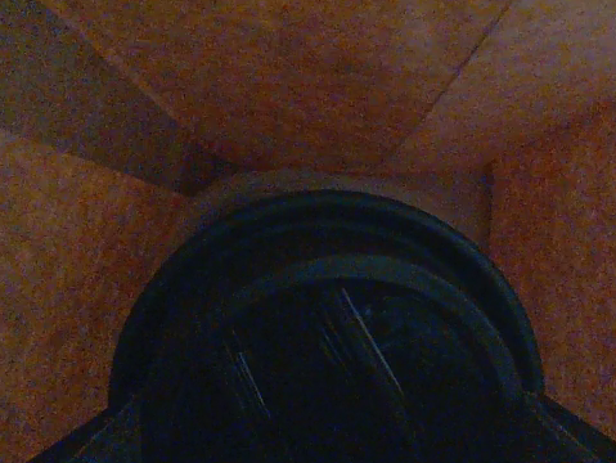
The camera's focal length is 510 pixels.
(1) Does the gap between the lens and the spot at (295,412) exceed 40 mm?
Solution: yep
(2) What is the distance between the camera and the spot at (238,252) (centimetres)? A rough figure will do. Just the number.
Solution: 10
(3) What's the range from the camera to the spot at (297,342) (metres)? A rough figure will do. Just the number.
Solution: 0.09
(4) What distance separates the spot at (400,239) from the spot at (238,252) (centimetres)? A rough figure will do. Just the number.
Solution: 3
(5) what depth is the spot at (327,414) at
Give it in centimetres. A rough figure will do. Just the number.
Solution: 9
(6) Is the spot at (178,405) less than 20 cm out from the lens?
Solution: yep
